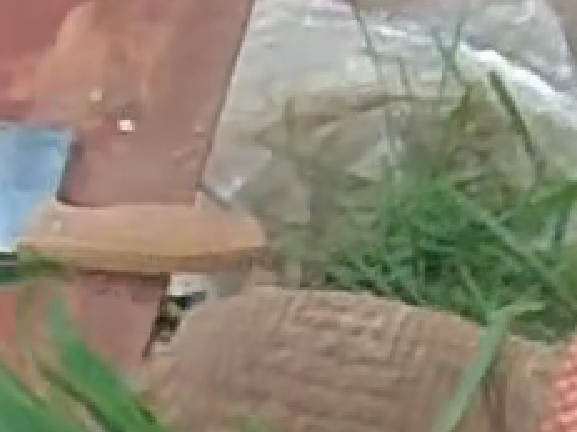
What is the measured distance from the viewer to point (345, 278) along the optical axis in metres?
1.08

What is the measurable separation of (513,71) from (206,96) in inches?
17.13

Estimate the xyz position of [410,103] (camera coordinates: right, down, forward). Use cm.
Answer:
(9.6, -8.8, 117.7)

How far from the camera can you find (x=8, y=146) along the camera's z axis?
74.3 cm

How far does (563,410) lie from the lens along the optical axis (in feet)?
1.69

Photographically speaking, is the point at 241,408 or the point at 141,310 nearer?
the point at 241,408

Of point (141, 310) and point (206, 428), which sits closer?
point (206, 428)

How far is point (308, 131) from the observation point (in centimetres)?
114.8

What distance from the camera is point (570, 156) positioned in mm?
1124

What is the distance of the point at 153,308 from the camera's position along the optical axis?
69.4cm

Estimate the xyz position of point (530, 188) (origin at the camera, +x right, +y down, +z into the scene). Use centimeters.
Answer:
(18.0, -2.0, 111.4)

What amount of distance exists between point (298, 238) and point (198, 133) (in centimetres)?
35.2

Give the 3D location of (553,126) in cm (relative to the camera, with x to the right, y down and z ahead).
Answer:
(19.8, -6.7, 112.6)

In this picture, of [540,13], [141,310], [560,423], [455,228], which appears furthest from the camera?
[540,13]

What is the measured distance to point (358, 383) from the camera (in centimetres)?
51.9

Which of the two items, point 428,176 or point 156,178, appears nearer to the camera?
point 156,178

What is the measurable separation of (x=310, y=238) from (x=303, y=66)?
0.415 feet

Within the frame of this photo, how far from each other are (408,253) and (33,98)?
0.37m

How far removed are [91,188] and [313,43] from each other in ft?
1.40

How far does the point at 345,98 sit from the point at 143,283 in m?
0.49

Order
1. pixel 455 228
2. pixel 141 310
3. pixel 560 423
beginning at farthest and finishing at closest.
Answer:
pixel 455 228, pixel 141 310, pixel 560 423

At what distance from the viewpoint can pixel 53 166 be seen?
74.1 centimetres

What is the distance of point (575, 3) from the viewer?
49.61 inches
